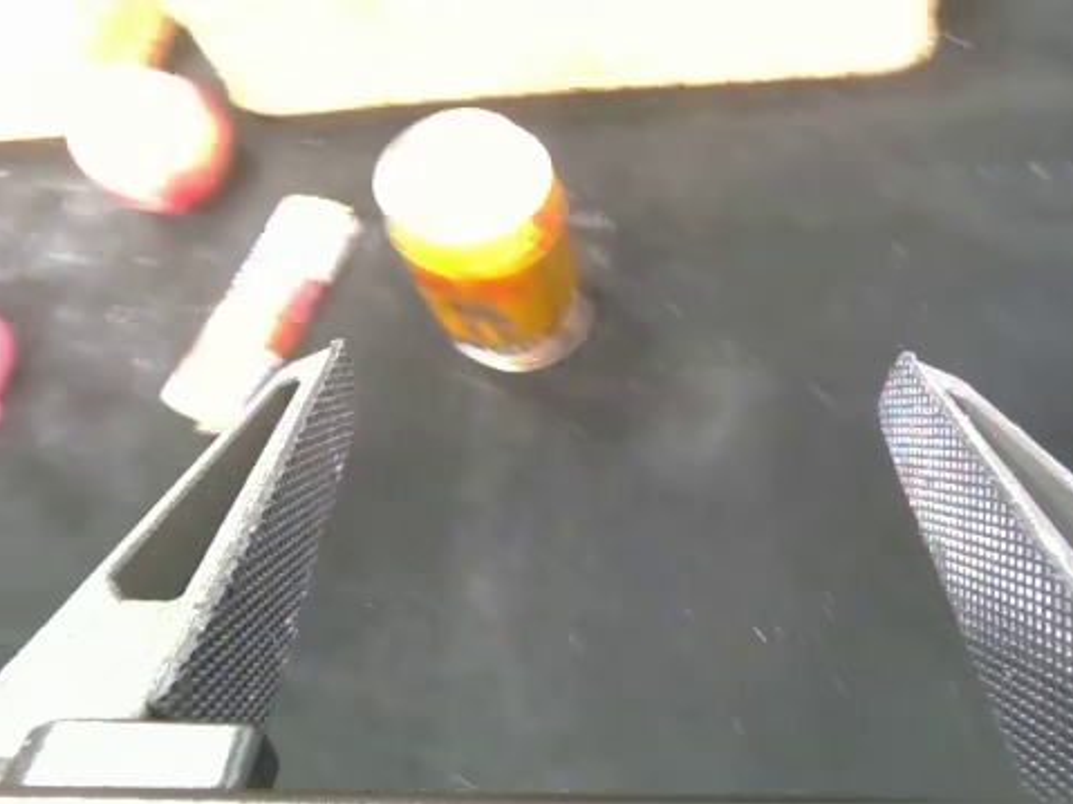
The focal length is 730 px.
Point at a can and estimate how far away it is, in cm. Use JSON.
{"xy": [471, 200], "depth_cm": 26.3}
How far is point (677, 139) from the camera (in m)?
0.374
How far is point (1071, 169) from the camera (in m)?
0.324
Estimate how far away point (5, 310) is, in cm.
41.0
